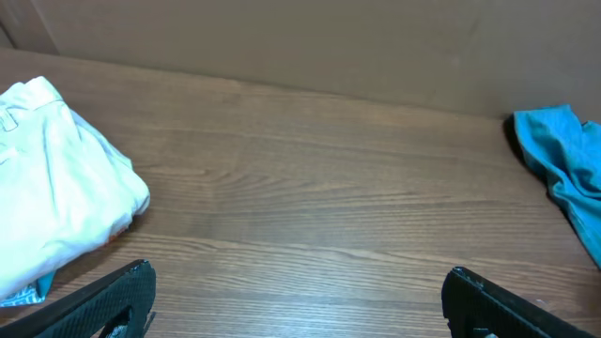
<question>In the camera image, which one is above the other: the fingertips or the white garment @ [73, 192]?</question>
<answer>the white garment @ [73, 192]</answer>
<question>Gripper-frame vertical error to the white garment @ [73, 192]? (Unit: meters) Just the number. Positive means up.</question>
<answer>-0.098</answer>
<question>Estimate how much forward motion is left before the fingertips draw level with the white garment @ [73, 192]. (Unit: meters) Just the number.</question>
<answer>0.219</answer>
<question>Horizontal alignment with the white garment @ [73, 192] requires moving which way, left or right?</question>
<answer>left</answer>
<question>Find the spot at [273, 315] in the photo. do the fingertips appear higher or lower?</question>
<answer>higher</answer>
